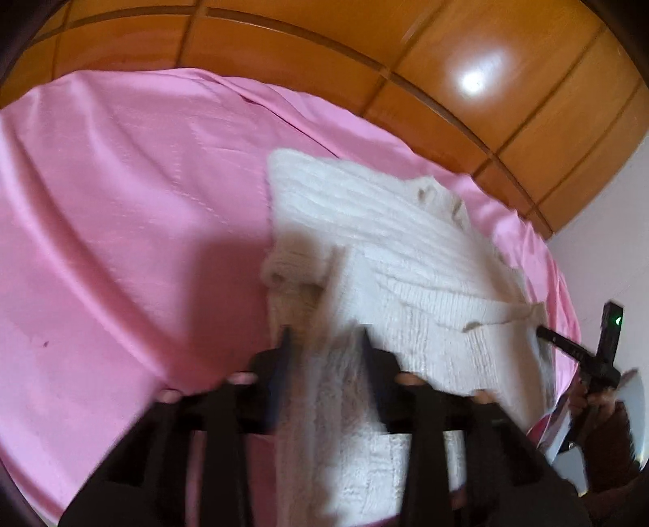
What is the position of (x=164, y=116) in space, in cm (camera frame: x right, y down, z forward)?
(-17.4, -16.8, 19.6)

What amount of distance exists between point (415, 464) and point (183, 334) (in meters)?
0.122

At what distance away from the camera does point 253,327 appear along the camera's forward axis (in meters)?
0.139

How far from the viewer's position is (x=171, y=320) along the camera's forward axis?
0.116 meters

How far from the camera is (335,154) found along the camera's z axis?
30.6 cm

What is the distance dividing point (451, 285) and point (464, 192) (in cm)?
36.5

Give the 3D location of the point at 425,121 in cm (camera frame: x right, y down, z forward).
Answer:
(23.3, -33.1, 45.2)

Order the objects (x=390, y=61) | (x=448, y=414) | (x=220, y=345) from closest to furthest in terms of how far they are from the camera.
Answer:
(x=448, y=414), (x=220, y=345), (x=390, y=61)

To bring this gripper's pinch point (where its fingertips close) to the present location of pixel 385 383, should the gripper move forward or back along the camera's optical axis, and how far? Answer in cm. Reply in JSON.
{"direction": "back", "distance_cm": 5.2}

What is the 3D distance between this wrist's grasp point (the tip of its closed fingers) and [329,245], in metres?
0.072

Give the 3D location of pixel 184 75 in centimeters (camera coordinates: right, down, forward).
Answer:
(-21.9, -30.9, 26.1)

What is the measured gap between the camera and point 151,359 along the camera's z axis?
9.7 centimetres

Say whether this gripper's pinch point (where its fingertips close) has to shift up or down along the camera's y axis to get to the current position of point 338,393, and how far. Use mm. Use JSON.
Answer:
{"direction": "down", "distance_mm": 27}

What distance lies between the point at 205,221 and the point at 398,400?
0.160 m

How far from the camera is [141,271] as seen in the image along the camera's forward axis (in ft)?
0.394

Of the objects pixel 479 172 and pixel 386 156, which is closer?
pixel 386 156

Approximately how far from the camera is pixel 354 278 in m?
0.147

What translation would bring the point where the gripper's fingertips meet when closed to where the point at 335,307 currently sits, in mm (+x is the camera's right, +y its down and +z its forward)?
(8, -14, 0)

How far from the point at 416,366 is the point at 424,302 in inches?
2.30

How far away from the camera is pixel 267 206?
0.642 ft

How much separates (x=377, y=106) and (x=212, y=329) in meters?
0.509

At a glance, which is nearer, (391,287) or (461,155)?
(391,287)

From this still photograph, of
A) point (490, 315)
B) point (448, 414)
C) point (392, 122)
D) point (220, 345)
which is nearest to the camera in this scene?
point (448, 414)

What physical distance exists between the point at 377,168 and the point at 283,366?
1.038ft

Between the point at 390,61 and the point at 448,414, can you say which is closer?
the point at 448,414

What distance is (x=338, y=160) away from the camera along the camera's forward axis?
0.249 metres

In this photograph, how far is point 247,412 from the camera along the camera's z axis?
2.61 inches
